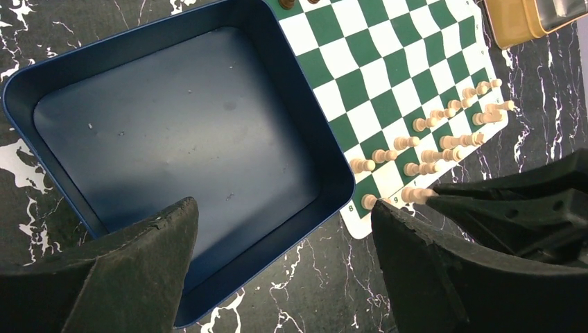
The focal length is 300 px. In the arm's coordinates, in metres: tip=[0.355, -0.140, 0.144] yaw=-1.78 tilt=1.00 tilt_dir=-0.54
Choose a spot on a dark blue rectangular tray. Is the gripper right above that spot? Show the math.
Dark blue rectangular tray: at (170, 114)
Spot straight below the gripper: (221, 195)
Error right in the picture ≈ -0.043 m
Error up in the picture ≈ 0.068 m
Picture right, in the arm's axes = (cos(yaw), sin(yaw)) = (cos(-1.78), sin(-1.78)) = (-0.208, -0.978)
Picture up, in the arm's axes = (-sin(yaw), cos(yaw)) = (0.978, -0.208)
Move = error right × picture right + error up × picture up = -0.043 × (-0.208, -0.978) + 0.068 × (0.978, -0.208) = (0.075, 0.028) m
New position = tip + move = (0.355, -0.140) + (0.075, 0.028) = (0.430, -0.112) m
Distance to move = √(0.075² + 0.028²) = 0.080 m
Lined up (within 0.02 m)? 0.080 ≥ 0.02, so no
